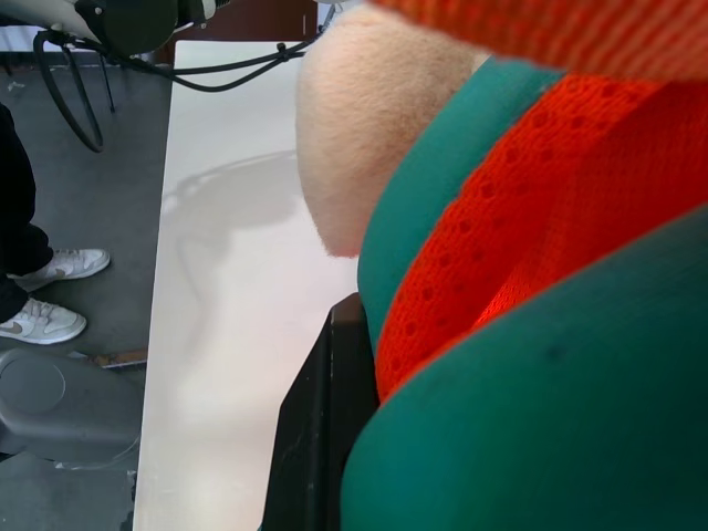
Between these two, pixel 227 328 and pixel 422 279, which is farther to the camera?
pixel 227 328

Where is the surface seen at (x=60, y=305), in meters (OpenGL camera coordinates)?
(-0.714, -0.101, -1.074)

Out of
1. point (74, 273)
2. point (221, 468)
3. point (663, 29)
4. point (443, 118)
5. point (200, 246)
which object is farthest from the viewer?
point (74, 273)

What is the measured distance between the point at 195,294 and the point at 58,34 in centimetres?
20.4

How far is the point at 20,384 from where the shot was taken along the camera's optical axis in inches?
13.89

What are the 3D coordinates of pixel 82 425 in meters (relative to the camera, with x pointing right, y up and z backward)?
(-0.238, -0.144, -0.388)

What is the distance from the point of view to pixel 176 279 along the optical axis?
0.328m

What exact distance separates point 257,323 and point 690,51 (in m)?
0.286

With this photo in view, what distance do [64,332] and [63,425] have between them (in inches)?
30.24

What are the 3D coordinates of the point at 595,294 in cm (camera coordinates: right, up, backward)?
(2.9, -0.3, -5.0)

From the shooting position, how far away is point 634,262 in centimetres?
4.9

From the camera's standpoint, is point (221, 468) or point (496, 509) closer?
point (496, 509)

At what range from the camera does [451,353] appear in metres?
0.058

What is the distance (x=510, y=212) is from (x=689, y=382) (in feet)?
0.092

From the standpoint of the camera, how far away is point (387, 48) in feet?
0.274

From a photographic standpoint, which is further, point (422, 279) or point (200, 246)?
point (200, 246)

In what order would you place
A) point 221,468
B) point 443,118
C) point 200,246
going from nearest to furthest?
point 443,118
point 221,468
point 200,246

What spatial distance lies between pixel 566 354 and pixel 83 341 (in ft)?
3.833

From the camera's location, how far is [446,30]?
44mm

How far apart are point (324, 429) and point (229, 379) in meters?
0.227

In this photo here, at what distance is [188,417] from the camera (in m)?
0.256

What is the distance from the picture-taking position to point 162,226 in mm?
367

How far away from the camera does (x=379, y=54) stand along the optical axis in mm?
84
